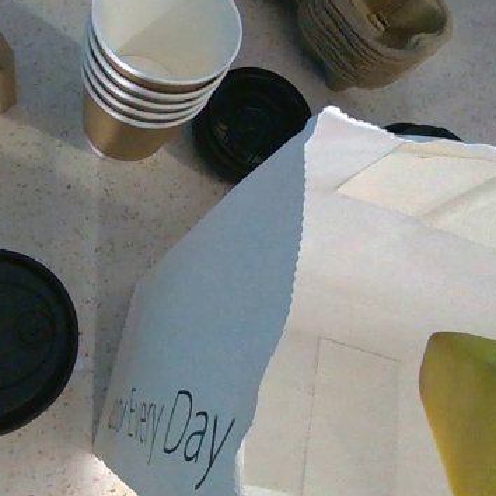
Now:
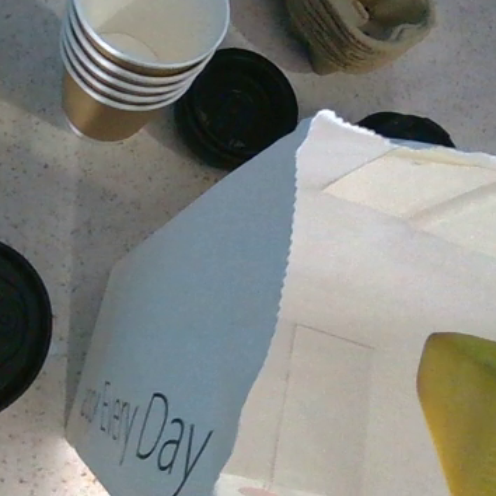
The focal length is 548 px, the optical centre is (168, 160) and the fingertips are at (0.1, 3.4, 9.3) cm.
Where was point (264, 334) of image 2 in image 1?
[277, 323]
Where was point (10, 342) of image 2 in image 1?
[38, 353]
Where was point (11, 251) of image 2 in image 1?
[38, 264]
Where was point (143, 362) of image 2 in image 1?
[167, 365]
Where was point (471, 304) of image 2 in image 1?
[491, 306]
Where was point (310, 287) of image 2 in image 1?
[328, 295]
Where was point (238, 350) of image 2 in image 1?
[255, 343]
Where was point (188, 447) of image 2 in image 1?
[212, 436]
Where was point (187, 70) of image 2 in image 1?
[202, 87]
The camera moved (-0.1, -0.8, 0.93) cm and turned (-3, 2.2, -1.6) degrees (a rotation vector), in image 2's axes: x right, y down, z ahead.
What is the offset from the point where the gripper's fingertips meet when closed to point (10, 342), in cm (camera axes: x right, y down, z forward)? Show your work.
In image 1: (38, 353)
Lens distortion: small
Corrected for the turn = (38, 353) rotated by (3, -2.2, 1.6) degrees = (13, 319)
Parallax in y = 319 − 342 = -23 px
Pixels from centre = 319 − 160 = 159 px
Depth = (focal length × move down − pixels from centre × move ahead) / parallax = (548 × (-0.8) − 159 × 0.93) / (-23) = (-438.4 − 147.87) / (-23) = -586.27 / (-23) = 25.5 cm
Right of the camera = (x − centre x) × depth / focal length = (10 − 168) × 25.5 / 548 = -7.4 cm
Down from the camera = (y − centre y) × depth / focal length = (342 − 160) × 25.5 / 548 = 8.5 cm
From the fingertips = (right, down, depth) − fingertips = (-7.4, 8.5, 25.5) − (0.1, 3.4, 9.3) = (-7.5, 5.1, 16.2) cm
If I closed now, would that point be between the fingertips? no
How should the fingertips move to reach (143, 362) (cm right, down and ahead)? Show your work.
In image 1: (167, 365)
Lens distortion: small
Corrected for the turn = (167, 365) rotated by (3, -2.2, 1.6) degrees = (141, 333)
Parallax in y = 333 − 362 = -29 px
Pixels from centre = 333 − 160 = 173 px
Depth = (focal length × move down − pixels from centre × move ahead) / parallax = (548 × (-0.8) − 173 × 0.93) / (-29) = (-438.4 − 160.89) / (-29) = -599.29 / (-29) = 20.7 cm
Right of the camera = (x − centre x) × depth / focal length = (143 − 168) × 20.7 / 548 = -0.9 cm
Down from the camera = (y − centre y) × depth / focal length = (362 − 160) × 20.7 / 548 = 7.6 cm
From the fingertips = (right, down, depth) − fingertips = (-0.9, 7.6, 20.7) − (0.1, 3.4, 9.3) = (-1.0, 4.2, 11.4) cm
If I closed now, would that point be between the fingertips? no
